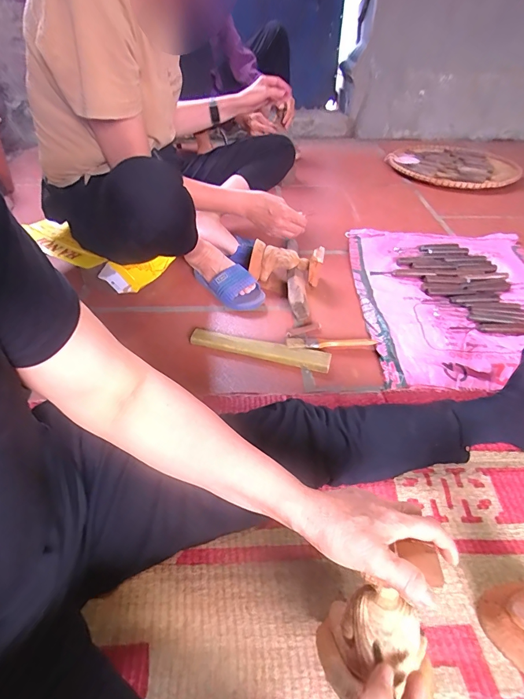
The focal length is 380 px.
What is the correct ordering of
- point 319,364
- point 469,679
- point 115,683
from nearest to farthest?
point 115,683 → point 469,679 → point 319,364

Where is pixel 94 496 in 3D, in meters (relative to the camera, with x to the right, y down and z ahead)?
(-0.189, 0.166, 0.425)

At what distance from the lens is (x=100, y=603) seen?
0.450m

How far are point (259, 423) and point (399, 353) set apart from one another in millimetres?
369

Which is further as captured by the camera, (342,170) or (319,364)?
(342,170)

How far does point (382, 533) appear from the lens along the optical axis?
0.315 meters

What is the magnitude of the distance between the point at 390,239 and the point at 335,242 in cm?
15.5

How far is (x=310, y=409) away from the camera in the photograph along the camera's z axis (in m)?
0.511

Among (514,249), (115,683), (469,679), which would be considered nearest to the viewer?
(115,683)

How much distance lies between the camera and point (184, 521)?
0.451 metres

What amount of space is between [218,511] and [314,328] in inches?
17.85

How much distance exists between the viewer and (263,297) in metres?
0.863

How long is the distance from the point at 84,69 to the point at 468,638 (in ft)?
3.002

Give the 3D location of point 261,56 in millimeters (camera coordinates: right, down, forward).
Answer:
(-3, -1038, 1336)

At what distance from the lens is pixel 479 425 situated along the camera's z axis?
1.812ft

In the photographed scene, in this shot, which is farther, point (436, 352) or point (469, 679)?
point (436, 352)

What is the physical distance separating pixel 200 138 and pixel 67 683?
142.1 centimetres

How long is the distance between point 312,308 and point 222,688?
2.208ft

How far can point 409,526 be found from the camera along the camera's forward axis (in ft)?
1.093

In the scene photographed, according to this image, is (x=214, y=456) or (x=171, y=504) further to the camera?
(x=171, y=504)

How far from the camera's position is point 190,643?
424 millimetres

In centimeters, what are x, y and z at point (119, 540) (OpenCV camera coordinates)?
(-15.8, 21.2, 41.8)

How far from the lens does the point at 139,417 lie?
350 mm
